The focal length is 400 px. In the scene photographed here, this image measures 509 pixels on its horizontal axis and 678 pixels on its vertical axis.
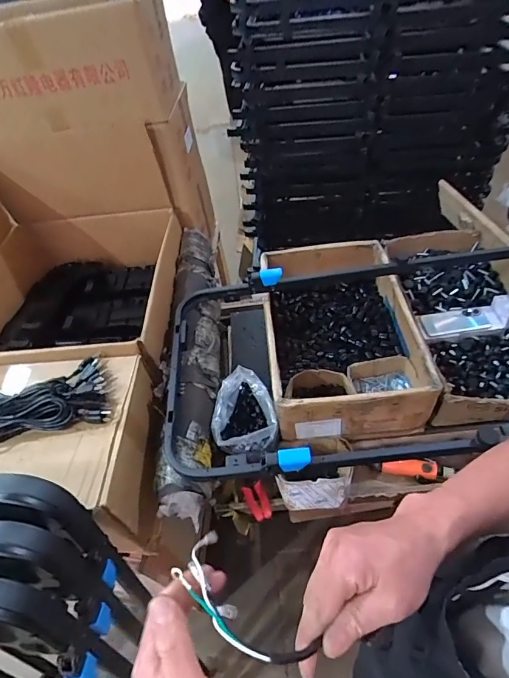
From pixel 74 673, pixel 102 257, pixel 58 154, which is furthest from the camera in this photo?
pixel 102 257

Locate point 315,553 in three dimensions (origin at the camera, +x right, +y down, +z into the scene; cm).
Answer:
(21.4, 75.5, 140.3)

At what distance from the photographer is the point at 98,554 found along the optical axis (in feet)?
2.183

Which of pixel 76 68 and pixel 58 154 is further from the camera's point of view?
pixel 58 154

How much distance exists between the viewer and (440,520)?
373 mm

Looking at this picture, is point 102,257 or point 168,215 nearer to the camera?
point 168,215

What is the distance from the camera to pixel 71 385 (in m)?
0.835

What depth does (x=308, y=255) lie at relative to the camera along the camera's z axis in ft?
3.799

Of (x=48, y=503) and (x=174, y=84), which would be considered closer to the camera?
(x=48, y=503)

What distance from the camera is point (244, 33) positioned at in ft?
4.986

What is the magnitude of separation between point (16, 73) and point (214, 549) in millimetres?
1544

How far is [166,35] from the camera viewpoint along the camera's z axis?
1138 millimetres

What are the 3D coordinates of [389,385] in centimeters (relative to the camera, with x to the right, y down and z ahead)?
(33.8, 11.8, 100.0)

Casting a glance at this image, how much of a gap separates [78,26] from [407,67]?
43.12 inches

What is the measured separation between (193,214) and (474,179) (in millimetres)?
1132

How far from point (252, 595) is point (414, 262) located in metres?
1.150

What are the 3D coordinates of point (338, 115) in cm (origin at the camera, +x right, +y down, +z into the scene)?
(32.2, -85.8, 153.5)

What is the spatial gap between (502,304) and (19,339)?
1290 mm

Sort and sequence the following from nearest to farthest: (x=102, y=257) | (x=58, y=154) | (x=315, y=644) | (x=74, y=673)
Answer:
1. (x=315, y=644)
2. (x=74, y=673)
3. (x=58, y=154)
4. (x=102, y=257)

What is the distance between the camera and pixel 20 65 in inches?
39.72

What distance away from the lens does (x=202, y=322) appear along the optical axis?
984 millimetres

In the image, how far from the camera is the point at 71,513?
61.3 cm

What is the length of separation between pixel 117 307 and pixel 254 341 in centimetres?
43.7
